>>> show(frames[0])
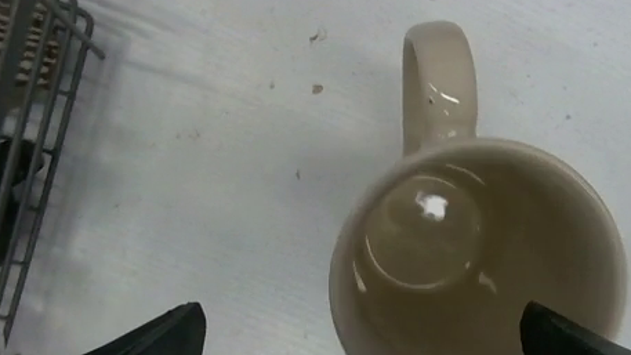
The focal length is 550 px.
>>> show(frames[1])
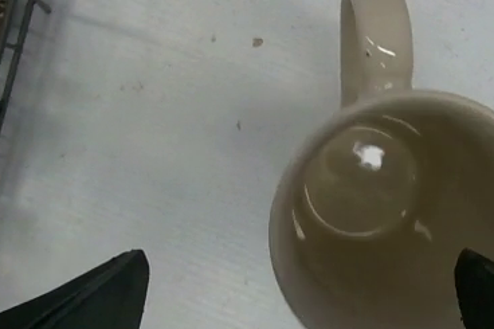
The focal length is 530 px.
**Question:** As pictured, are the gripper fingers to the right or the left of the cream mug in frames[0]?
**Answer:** Left.

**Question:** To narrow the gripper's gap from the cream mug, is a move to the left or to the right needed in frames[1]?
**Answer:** Right.

